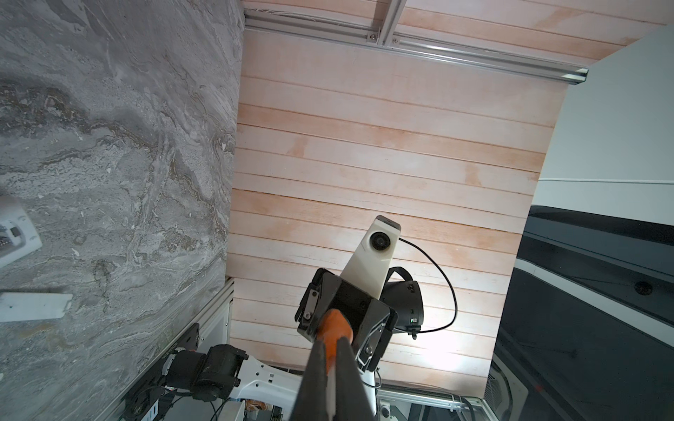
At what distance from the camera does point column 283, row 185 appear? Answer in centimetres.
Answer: roughly 74.9 centimetres
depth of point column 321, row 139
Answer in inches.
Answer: roughly 28.5 inches
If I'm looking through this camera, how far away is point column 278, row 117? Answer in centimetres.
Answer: roughly 71.3 centimetres
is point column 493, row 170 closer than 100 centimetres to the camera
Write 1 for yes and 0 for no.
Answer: 1
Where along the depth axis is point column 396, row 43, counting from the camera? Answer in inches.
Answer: roughly 25.5 inches
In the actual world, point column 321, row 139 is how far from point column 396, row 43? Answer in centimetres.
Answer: roughly 31.6 centimetres
